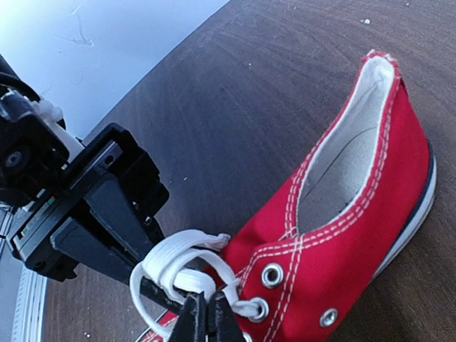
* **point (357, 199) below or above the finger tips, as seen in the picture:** above
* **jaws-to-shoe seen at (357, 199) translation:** 53 mm right; 37 mm up; 11 mm forward
